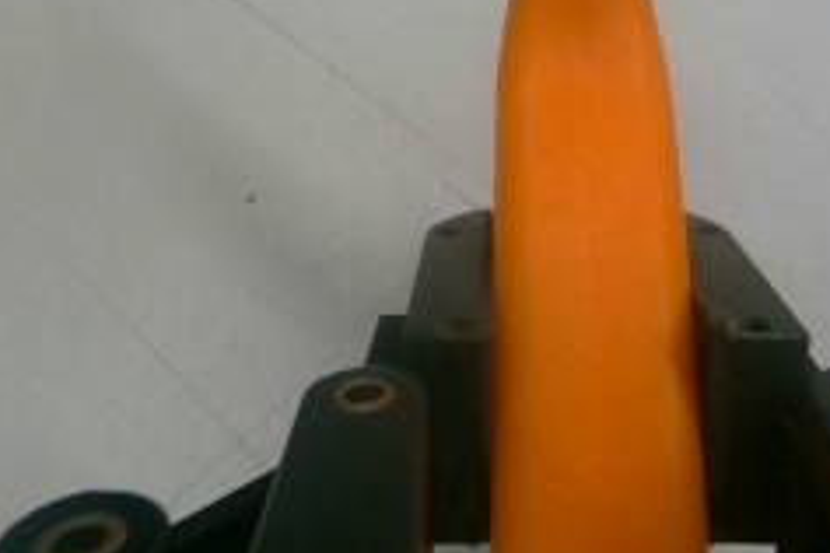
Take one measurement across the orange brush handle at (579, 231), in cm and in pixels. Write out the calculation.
Real size: about 2.2 cm
Opposite edges: (499, 234), (685, 228)
Size in pixels = sqrt((685 - 499)^2 + (234 - 228)^2) = 186 px
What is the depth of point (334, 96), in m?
0.229
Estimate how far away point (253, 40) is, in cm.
23.9
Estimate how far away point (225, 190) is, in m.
0.211
